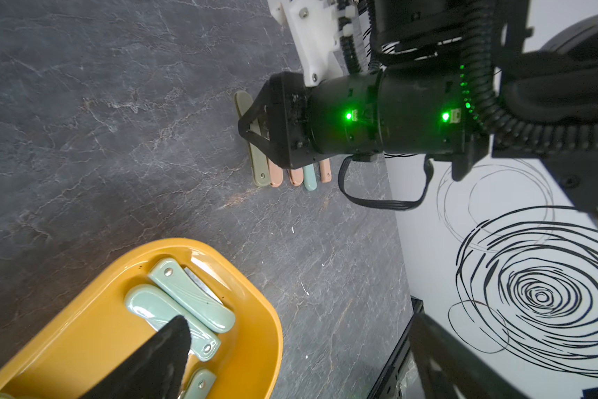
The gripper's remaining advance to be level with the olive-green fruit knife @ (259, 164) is 8.2 inches.
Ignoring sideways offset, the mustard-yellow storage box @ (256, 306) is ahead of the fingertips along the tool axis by 3.2 inches.
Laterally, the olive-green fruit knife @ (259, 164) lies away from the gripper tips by 1.9 inches to the left.
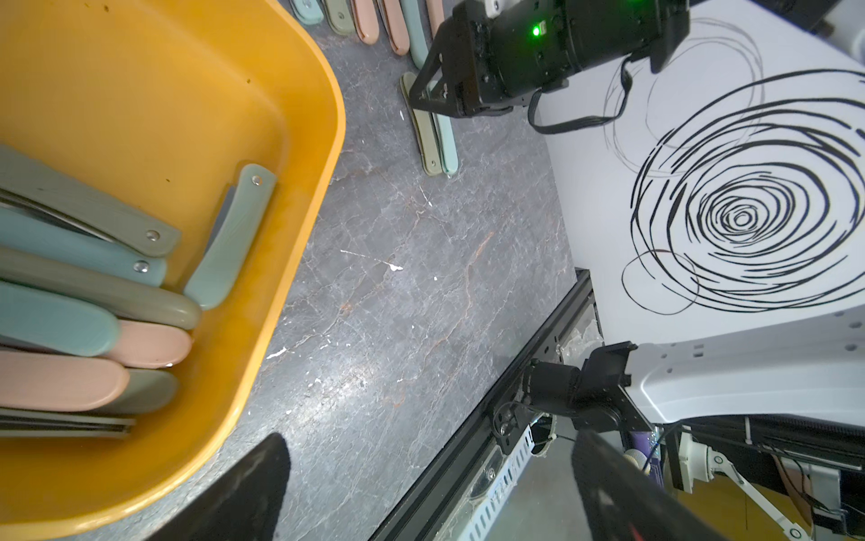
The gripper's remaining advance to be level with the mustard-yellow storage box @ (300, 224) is 4.0 inches.
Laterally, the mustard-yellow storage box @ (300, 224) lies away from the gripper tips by 2.8 inches to the left.
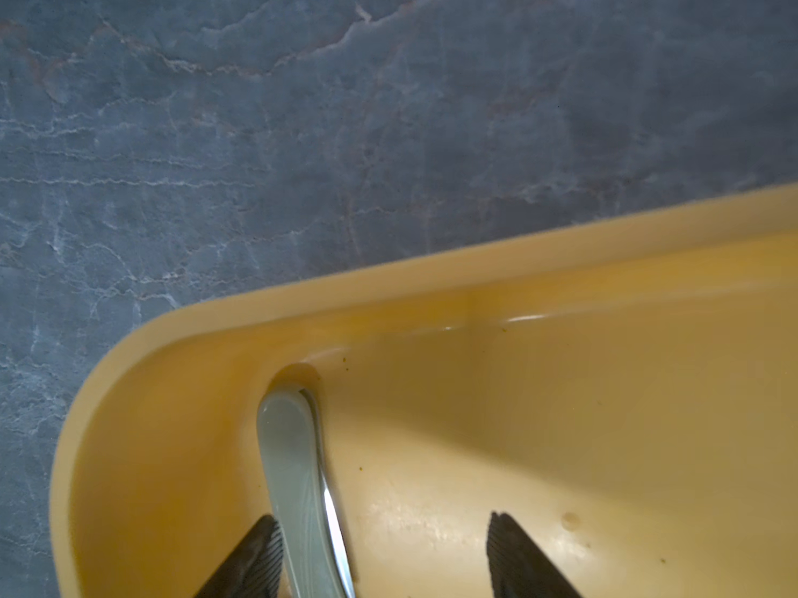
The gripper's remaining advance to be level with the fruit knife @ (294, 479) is 1.2 inches.
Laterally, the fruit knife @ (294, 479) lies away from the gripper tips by 1.2 inches to the left.
